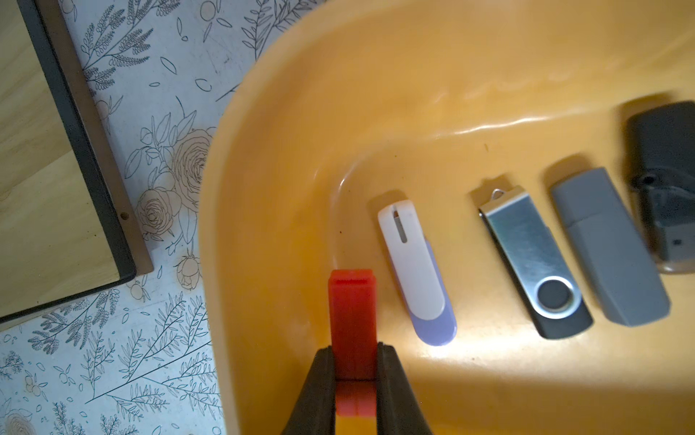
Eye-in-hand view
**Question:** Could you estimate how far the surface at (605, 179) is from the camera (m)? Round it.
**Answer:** Somewhere near 0.09 metres.

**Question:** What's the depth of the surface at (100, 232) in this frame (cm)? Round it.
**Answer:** It's roughly 14 centimetres from the lens.

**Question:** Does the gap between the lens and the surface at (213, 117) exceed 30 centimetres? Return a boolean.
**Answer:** false

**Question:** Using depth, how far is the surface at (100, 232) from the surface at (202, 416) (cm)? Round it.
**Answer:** The distance is about 12 centimetres.

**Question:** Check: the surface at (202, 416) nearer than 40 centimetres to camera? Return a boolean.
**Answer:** true

